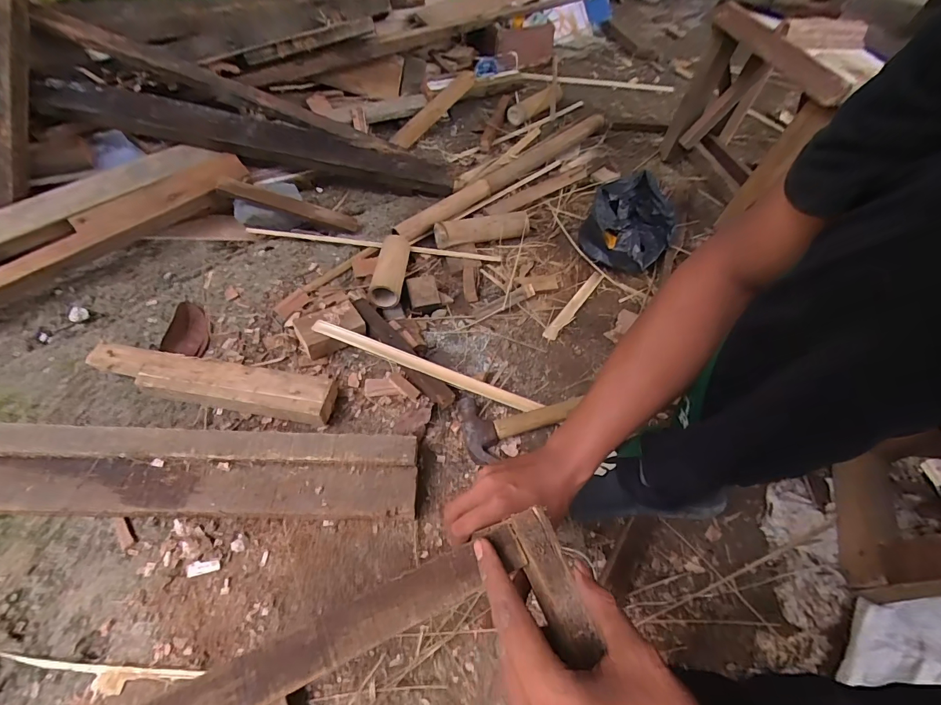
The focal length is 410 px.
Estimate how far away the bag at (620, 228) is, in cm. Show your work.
Edges: (634, 172), (634, 275)
Actual size ~ 20.5 cm
Size in pixels = 275 - 172 = 103 px
Depth = focal length * actual size / size in pixels = 410 * 20.5 / 103 = 81.6 cm
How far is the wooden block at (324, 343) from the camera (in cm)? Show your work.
Edges: (298, 341), (363, 319)
Actual size ~ 11.0 cm
Size in pixels = sqrt((363 - 298)**2 + (341 - 319)**2) = 69 px
Depth = focal length * actual size / size in pixels = 410 * 11.0 / 69 = 65.4 cm
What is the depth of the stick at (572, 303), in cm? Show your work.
Edges: (601, 273), (546, 339)
Actual size ~ 16.3 cm
Size in pixels = sqrt((601 - 546)**2 + (339 - 273)**2) = 86 px
Depth = focal length * actual size / size in pixels = 410 * 16.3 / 86 = 77.7 cm
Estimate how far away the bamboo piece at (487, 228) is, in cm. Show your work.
Edges: (434, 237), (529, 222)
Actual size ~ 19.3 cm
Size in pixels = sqrt((529 - 434)**2 + (237 - 222)**2) = 96 px
Depth = focal length * actual size / size in pixels = 410 * 19.3 / 96 = 82.4 cm
